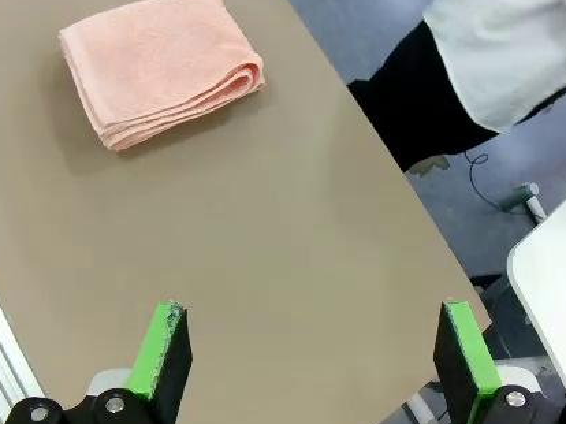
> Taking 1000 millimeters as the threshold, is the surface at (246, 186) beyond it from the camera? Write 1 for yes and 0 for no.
0
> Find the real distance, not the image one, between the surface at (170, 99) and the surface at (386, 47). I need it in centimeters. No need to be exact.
157 centimeters
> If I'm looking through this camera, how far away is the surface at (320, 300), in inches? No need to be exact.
26 inches
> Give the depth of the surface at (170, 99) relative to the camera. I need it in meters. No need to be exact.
0.62 meters
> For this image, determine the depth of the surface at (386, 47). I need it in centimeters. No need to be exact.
198 centimeters
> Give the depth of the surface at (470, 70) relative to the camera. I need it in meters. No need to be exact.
0.82 meters
